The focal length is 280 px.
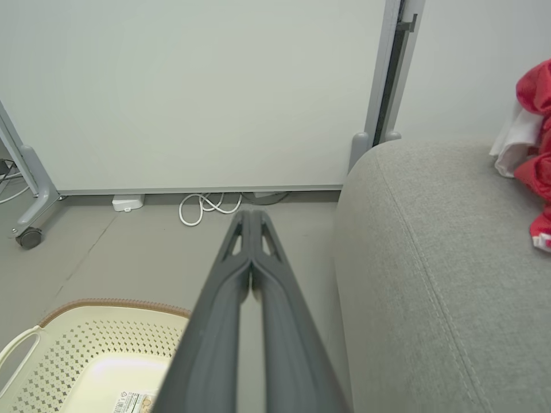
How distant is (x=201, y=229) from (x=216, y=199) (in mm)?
140

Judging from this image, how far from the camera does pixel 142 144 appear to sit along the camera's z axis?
746 millimetres

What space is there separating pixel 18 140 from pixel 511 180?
3.627 ft

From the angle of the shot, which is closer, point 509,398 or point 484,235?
point 509,398

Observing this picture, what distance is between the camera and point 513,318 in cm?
20.9

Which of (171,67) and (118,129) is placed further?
(118,129)

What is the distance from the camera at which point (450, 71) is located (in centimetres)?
64.1

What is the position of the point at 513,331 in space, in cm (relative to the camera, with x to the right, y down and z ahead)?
(16.8, 8.8, 20.2)

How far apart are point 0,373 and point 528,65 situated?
126.3cm

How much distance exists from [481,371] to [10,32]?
0.985 meters

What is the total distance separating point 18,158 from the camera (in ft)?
2.861

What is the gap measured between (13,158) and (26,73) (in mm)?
419

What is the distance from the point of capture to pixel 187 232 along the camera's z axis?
796 millimetres

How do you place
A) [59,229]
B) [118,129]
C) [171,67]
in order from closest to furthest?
[171,67] → [118,129] → [59,229]

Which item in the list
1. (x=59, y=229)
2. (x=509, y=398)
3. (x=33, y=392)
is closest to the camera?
(x=509, y=398)

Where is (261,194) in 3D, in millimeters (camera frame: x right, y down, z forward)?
(-49, -39, 916)

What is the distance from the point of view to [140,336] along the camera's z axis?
1.567 ft

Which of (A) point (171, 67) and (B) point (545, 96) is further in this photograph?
(A) point (171, 67)

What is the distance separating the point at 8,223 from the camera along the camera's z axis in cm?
83.4

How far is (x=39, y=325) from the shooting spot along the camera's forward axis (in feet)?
1.313

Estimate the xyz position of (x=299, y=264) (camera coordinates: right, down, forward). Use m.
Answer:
(0.058, 0.145, 0.704)

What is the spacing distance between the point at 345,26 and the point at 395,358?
614 millimetres

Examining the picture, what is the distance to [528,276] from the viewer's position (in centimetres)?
22.9
